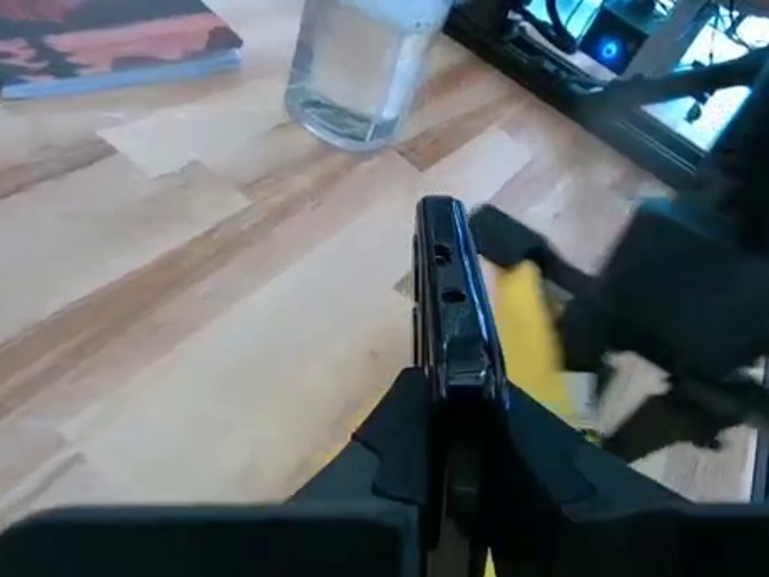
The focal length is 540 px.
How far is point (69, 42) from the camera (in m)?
0.328
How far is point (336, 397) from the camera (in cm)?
25.2
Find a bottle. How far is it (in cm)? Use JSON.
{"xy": [365, 39], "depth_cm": 32.6}
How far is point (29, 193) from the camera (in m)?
0.260
